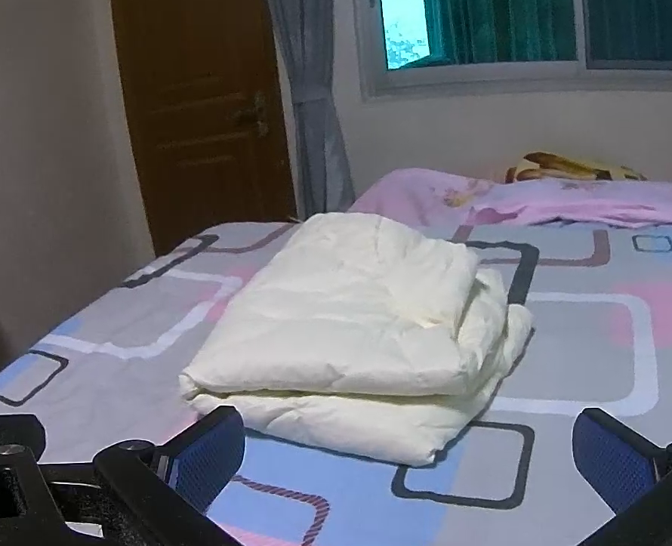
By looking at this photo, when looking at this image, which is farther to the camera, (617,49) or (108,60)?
(108,60)

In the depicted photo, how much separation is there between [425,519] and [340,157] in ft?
6.403

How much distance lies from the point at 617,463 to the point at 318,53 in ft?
7.055

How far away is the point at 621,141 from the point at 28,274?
8.016 feet

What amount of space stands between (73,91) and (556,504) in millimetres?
2526

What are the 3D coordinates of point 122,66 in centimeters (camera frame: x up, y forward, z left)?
(95.7, 240.2, 102.7)

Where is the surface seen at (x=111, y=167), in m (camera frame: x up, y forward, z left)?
(0.502, 2.538, 1.093)

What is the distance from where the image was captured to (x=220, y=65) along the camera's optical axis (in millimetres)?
2261

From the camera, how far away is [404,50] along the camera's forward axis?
2145 millimetres

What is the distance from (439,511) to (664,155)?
2.010m

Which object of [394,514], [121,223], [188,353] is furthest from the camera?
[121,223]

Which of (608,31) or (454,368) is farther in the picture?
(608,31)

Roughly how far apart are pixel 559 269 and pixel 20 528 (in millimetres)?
769

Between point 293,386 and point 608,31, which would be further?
point 608,31

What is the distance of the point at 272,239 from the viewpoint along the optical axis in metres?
1.003

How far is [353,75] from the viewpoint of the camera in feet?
7.150

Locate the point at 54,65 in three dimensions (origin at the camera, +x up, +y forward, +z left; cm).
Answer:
(89.2, 213.0, 125.5)

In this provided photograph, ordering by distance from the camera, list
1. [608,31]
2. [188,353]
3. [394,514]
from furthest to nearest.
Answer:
[608,31]
[188,353]
[394,514]

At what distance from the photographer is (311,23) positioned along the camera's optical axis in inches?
78.38

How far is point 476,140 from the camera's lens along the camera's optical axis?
2.108 m

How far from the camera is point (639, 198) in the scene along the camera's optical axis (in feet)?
3.343

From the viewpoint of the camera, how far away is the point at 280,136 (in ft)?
7.559

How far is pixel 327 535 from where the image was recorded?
1.270ft
